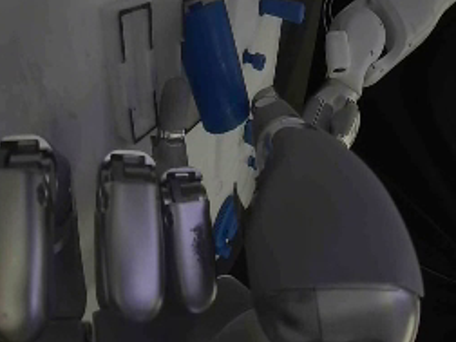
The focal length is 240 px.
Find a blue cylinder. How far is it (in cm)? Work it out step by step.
Location: (212, 66)
Edge pixels: (185, 73), (237, 59)
Span in pixels = sqrt((237 - 185)^2 + (73 - 59)^2) = 54 px
Actual span: about 2.9 cm
Distance from the camera = focal length * actual span / span in pixels = 240 * 2.9 / 54 = 12.9 cm
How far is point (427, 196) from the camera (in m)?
0.744
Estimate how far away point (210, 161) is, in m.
0.238
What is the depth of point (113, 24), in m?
0.104
